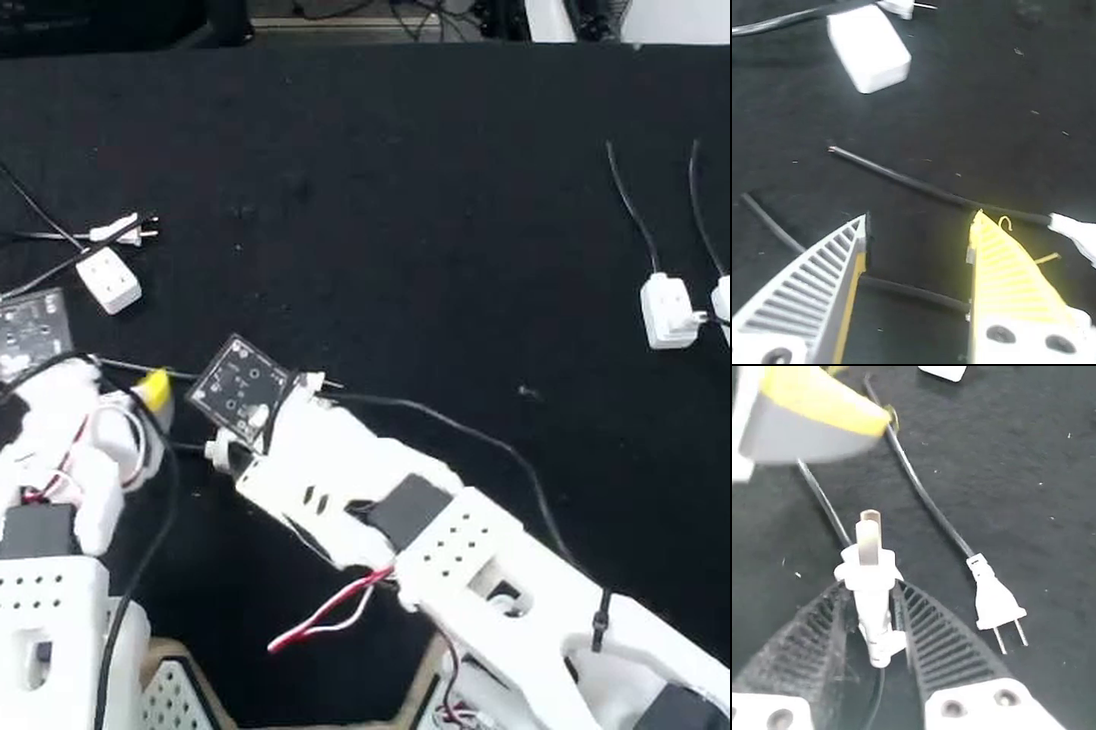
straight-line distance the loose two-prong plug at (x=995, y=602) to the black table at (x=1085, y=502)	3.7 inches.
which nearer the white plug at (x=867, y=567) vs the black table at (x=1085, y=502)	The white plug.
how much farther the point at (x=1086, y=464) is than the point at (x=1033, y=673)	1.7 inches.
